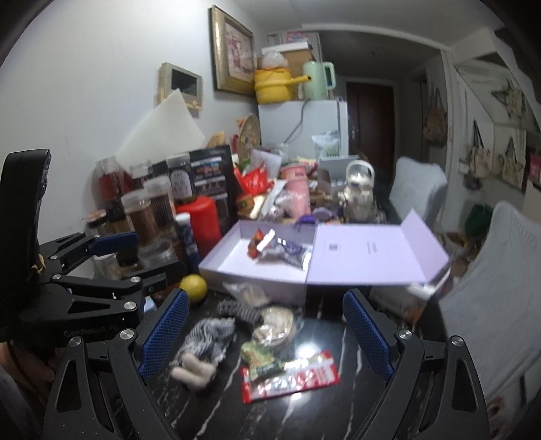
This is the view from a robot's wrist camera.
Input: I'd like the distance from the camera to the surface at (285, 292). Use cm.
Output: 36.9 cm
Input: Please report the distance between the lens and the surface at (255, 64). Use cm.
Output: 102.2 cm
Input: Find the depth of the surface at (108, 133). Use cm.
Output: 37.8 cm
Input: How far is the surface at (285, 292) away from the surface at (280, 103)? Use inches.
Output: 41.5 in
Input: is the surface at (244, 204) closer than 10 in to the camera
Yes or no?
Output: no
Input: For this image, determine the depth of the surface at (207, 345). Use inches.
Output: 9.8 in
